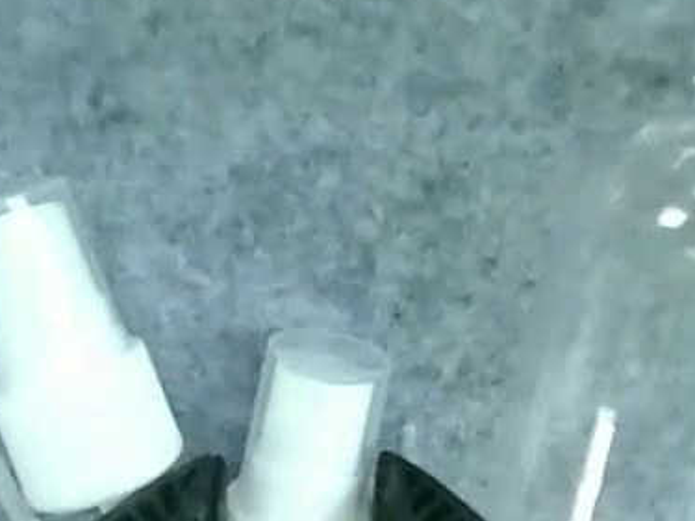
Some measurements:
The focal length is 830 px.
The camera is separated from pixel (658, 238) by 120 mm.
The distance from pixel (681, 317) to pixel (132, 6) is 87 mm.
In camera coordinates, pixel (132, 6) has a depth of 109 mm.
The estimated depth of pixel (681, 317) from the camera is 123 mm.
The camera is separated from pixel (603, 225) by 119 mm.
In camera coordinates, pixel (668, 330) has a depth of 123 mm.
